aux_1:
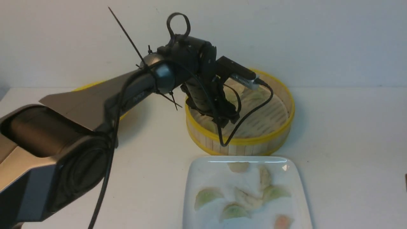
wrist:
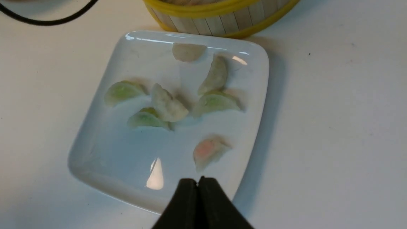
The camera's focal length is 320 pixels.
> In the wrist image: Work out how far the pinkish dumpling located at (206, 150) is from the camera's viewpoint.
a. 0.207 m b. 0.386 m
b.
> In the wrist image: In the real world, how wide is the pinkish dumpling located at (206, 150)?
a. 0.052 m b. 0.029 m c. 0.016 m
b.
